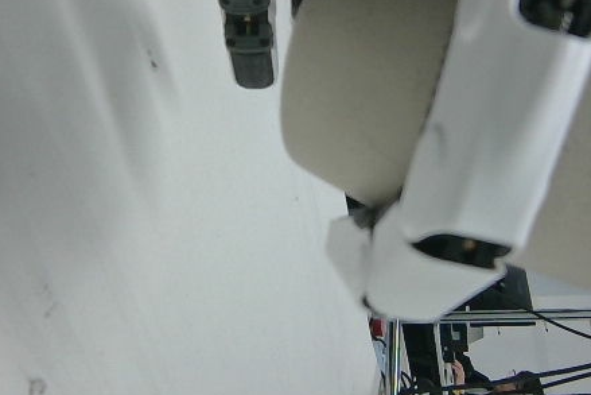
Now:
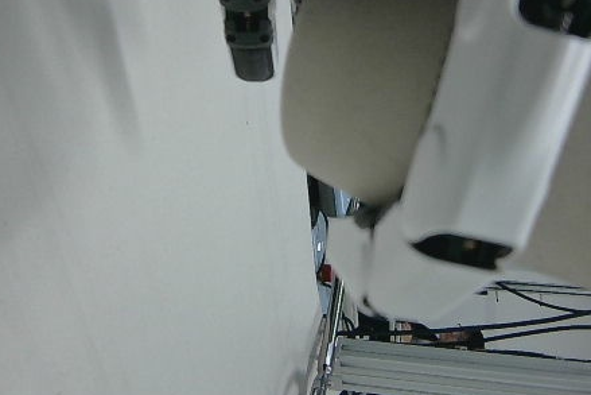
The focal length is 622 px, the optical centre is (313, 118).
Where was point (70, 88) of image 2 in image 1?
[145, 206]
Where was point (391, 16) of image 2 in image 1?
moved
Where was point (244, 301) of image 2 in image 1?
[309, 377]
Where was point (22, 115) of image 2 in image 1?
[107, 243]
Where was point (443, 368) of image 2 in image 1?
out of view
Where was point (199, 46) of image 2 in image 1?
[248, 135]
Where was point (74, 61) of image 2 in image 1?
[146, 179]
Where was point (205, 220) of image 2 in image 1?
[268, 304]
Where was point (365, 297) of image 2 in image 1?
on the gripper
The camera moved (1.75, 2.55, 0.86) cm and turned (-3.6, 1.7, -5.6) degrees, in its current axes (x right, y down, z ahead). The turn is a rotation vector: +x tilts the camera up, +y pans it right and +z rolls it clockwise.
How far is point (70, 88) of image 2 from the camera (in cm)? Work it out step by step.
Match in image 1: (145, 206)
Lens distortion: small
Corrected for the turn = (145, 206) rotated by (3.6, -1.7, 5.6) degrees = (120, 149)
Disparity in y = 149 - 88 = 61 px
Pixels from centre = 149 - 118 = 31 px
Depth = (focal length * move down - pixels from centre * move ahead) / disparity = (622 * 2.55 - 31 * 0.86) / 61 = (1586.1 - 26.66) / 61 = 1559.44 / 61 = 25.6 cm
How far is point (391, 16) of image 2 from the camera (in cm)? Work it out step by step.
Match in image 1: it moved, so can't triangulate
Depth ~ 9.6 cm
